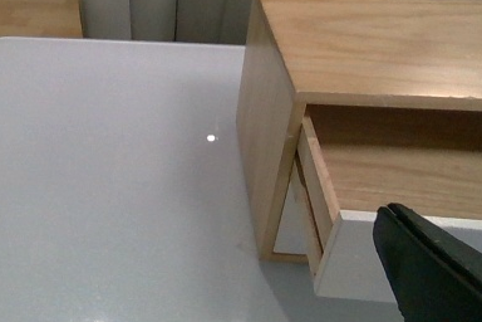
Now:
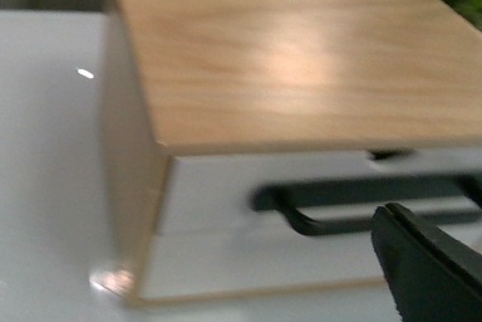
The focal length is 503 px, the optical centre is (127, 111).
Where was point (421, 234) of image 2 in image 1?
on the gripper
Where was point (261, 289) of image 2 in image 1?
hidden
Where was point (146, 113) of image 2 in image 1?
[286, 76]
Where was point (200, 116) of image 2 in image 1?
[331, 77]
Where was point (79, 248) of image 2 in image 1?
[221, 217]
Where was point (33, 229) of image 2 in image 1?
[181, 200]
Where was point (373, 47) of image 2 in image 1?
out of view
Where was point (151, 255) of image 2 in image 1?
[286, 202]
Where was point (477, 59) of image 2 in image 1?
out of view
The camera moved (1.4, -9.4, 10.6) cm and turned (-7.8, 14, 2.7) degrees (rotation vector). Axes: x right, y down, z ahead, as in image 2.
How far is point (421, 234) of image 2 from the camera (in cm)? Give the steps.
In image 1: it moves with the camera, so can't triangulate
Depth by eye ≈ 8.8 cm
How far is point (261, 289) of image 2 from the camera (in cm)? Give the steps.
In image 1: hidden, so can't triangulate
Depth by eye ≈ 44.5 cm
